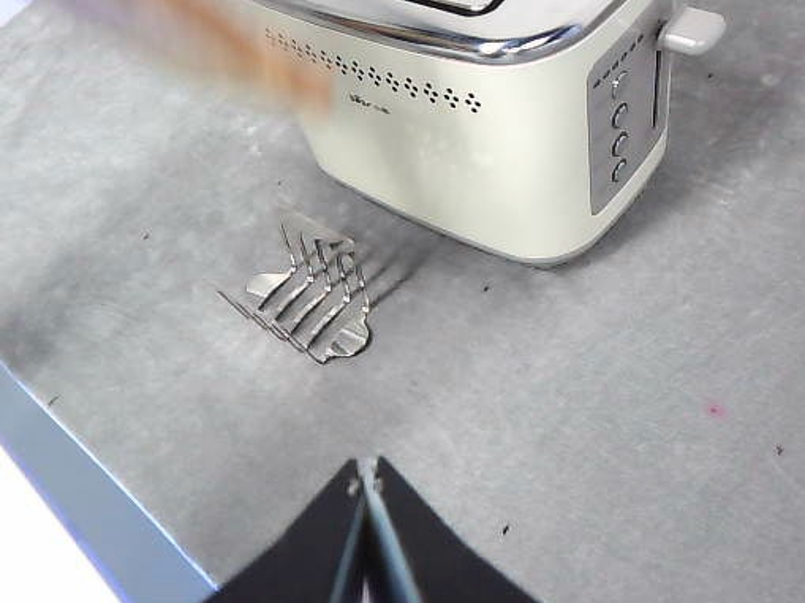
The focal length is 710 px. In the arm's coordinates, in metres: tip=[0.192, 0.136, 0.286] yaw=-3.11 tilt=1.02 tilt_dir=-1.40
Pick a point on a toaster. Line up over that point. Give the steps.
Toaster: pixel (481, 73)
Going straight down, the gripper lands: below the picture
Error right in the picture ≈ 0.034 m
Error up in the picture ≈ 0.259 m
Picture right, in the arm's axes = (cos(yaw), sin(yaw)) = (cos(-3.11), sin(-3.11)) = (-1.000, -0.032)
Picture up, in the arm's axes = (-sin(yaw), cos(yaw)) = (0.032, -1.000)
Move = error right × picture right + error up × picture up = 0.034 × (-1.000, -0.032) + 0.259 × (0.032, -1.000) = (-0.026, -0.260) m
Goal = tip + move = (0.192, 0.136) + (-0.026, -0.260) = (0.166, -0.124) m
Distance to move = √((-0.026)² + (-0.260)²) = 0.261 m
Lined up to begin with (within 0.02 m)? 0.261 ≥ 0.02, so no
